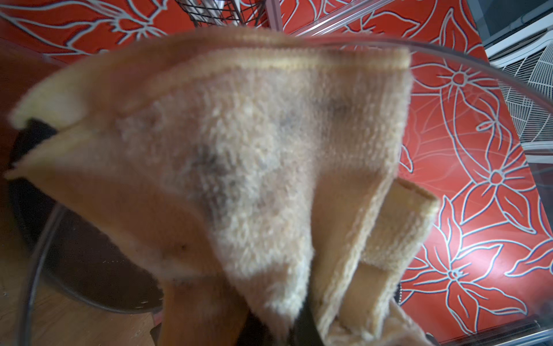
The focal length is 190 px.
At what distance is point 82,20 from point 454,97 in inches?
33.79

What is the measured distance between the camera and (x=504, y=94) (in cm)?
53.6

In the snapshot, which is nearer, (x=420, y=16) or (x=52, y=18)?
(x=52, y=18)

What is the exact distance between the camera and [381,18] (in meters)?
0.572

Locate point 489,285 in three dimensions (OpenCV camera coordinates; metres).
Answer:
(0.605, 0.319, 0.555)

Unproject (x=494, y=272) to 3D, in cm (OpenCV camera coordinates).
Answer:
(61.4, 28.2, 55.2)

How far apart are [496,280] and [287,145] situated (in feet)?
2.789

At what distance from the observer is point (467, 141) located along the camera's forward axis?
1.801 ft

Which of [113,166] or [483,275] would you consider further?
[483,275]

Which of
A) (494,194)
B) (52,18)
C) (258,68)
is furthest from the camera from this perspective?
(494,194)

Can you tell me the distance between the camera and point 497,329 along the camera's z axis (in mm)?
552

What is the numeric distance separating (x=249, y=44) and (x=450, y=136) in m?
0.707

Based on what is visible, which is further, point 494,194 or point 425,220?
point 494,194

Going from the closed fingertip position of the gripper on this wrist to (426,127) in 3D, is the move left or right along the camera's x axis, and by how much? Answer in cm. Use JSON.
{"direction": "right", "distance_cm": 42.7}

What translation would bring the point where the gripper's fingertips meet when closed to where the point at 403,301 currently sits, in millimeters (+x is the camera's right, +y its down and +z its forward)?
(377, 334, 494)

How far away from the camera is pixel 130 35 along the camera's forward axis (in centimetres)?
38.1

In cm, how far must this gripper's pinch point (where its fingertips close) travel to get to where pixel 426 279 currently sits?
70.4

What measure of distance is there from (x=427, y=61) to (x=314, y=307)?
0.721m

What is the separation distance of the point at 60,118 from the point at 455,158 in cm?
75.8

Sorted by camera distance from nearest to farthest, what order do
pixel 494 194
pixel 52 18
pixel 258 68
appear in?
pixel 258 68 → pixel 52 18 → pixel 494 194

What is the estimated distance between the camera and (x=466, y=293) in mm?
565

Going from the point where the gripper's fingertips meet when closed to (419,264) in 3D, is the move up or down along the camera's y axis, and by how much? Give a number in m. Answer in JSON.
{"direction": "down", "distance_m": 0.223}

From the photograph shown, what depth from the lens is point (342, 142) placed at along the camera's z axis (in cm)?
6.1

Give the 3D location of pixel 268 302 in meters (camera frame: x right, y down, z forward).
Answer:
(-0.004, 0.040, 0.062)

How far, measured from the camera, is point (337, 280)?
70mm

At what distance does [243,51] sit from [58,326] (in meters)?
0.359

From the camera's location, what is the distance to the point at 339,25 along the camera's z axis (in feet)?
1.895
